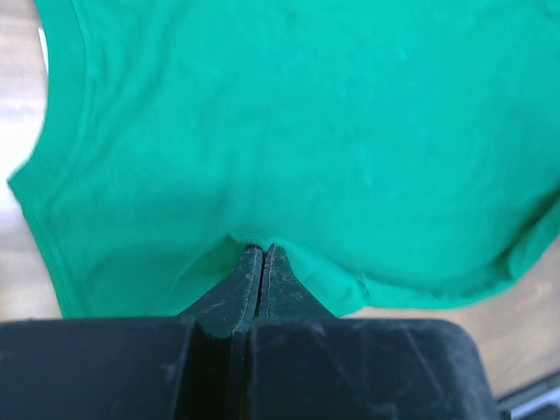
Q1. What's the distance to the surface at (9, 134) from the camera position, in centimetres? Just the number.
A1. 21.7

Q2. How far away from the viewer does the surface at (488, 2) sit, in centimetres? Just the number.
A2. 37.7

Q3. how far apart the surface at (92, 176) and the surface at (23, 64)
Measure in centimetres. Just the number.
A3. 7.7

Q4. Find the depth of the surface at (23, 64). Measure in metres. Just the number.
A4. 0.218

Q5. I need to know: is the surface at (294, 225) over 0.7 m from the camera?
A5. no

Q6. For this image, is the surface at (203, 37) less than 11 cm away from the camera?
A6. no

